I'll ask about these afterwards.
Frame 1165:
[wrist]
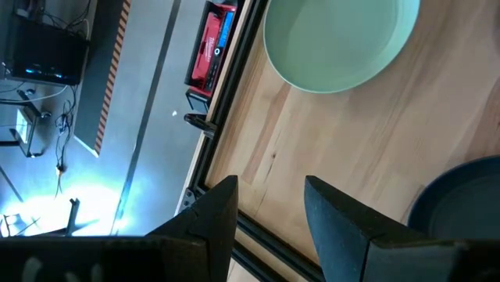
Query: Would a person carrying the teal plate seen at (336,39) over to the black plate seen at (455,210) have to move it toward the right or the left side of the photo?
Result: right
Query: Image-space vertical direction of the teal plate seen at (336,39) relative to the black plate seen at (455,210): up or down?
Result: up
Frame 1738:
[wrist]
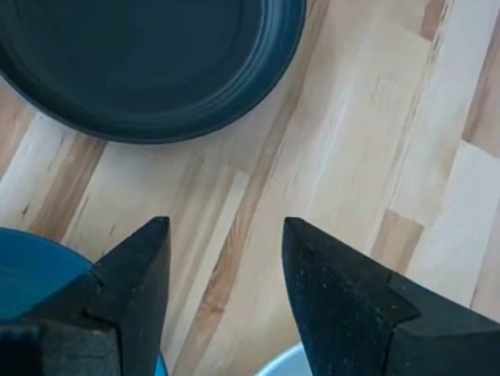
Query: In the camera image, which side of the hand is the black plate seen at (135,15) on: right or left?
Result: left
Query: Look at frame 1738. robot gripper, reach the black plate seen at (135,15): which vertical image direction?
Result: up
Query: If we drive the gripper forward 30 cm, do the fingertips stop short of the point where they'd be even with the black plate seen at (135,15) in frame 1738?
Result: no
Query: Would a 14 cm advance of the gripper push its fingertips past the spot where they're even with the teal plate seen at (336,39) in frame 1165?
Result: no
